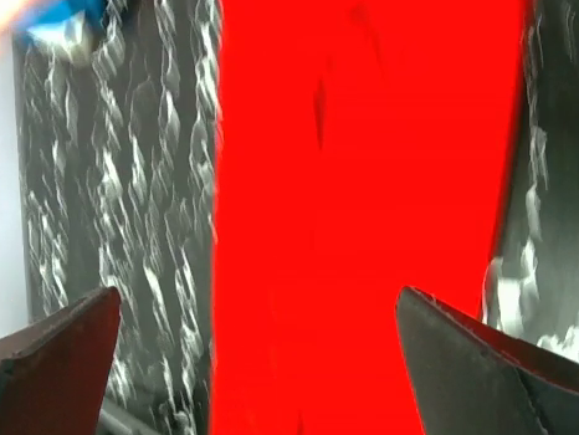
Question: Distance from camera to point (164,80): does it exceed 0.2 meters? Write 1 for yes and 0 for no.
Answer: 1

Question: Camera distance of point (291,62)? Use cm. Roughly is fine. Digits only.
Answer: 38

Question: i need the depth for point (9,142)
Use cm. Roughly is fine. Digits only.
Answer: 71

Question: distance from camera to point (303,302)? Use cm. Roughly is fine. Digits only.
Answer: 40

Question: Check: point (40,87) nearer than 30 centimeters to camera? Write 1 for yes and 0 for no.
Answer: 0

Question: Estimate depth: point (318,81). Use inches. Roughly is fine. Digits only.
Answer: 14

